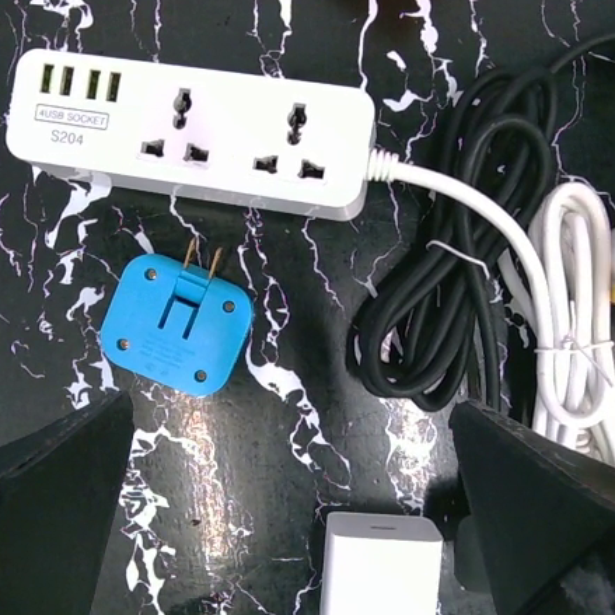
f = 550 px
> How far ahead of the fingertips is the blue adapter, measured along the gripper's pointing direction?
approximately 89 mm
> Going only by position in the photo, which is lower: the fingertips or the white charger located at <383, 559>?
the white charger located at <383, 559>
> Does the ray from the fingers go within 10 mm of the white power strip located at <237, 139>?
no
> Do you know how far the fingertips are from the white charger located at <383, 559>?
approximately 139 mm
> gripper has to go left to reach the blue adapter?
yes
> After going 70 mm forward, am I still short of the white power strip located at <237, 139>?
yes
